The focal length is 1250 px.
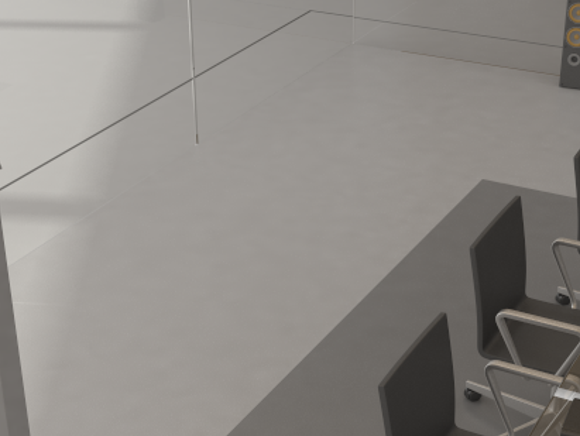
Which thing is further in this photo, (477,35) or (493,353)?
(477,35)

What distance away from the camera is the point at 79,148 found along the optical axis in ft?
19.0

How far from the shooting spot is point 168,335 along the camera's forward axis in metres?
4.99

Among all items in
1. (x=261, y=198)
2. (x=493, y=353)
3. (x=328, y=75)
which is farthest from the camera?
(x=328, y=75)

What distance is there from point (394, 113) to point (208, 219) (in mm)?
1624

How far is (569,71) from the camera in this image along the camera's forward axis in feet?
24.0

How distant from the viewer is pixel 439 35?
784cm

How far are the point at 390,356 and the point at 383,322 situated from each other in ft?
0.82

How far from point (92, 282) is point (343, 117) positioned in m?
2.18

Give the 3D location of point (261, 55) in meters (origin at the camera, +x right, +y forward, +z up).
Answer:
(-0.16, 7.15, 0.92)

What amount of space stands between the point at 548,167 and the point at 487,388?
7.19 feet

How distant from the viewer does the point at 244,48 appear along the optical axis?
22.8 ft

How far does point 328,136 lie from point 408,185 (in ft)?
2.44

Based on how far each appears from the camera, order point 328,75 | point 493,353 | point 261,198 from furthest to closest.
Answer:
point 328,75 → point 261,198 → point 493,353

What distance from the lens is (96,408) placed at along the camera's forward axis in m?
4.54

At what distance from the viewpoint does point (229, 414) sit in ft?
14.8

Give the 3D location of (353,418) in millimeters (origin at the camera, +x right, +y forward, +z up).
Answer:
(226, 4468, -716)

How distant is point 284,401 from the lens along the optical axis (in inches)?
180

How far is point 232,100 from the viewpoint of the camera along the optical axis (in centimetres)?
696

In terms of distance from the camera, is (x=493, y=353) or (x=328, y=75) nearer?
(x=493, y=353)

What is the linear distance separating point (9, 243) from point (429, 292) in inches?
72.8

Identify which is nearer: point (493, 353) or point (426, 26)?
point (493, 353)

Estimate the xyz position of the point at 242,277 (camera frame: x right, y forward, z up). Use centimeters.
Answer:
(-21, 541, -26)
